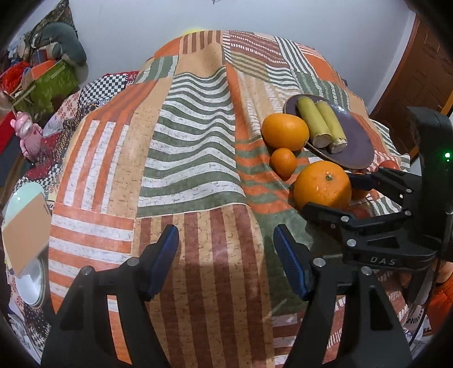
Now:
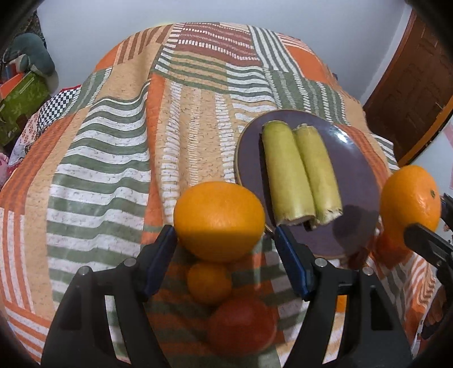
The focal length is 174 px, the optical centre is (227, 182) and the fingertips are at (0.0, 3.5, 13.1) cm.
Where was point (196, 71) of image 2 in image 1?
[248, 66]
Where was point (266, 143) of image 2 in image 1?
[300, 108]
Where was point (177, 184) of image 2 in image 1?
[258, 117]
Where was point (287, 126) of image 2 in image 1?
[312, 100]
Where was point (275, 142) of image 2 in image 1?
[306, 106]
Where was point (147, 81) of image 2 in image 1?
[222, 66]
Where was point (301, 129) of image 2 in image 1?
[319, 102]
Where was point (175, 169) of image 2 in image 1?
[255, 111]
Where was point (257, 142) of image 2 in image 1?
[294, 109]
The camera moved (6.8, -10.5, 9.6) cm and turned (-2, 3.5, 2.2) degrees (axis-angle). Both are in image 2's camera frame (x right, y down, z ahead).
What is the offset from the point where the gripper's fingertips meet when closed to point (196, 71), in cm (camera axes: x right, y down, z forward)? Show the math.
Same point in image 1: (248, 66)
Lens distortion: too large to triangulate
Estimated depth ≈ 23.0 cm
Right of the camera ≈ -4.8 cm
Down from the camera ≈ -17.4 cm
Offset = (right, down, depth) − fingertips = (-4.8, -17.4, 23.0) − (0.0, 3.5, 13.1) = (-4.8, -20.9, 9.9) cm
If I closed now, would that point be between the fingertips? no
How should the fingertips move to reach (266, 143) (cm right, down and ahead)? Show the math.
Same point in image 1: (300, 108)
Lens distortion: too large to triangulate
Estimated depth ≈ 16.6 cm
Right of the camera ≈ 3.9 cm
Down from the camera ≈ -3.9 cm
Offset = (right, down, depth) − fingertips = (3.9, -3.9, 16.6) − (0.0, 3.5, 13.1) = (3.9, -7.4, 3.5) cm
If I closed now, would that point be between the fingertips? no
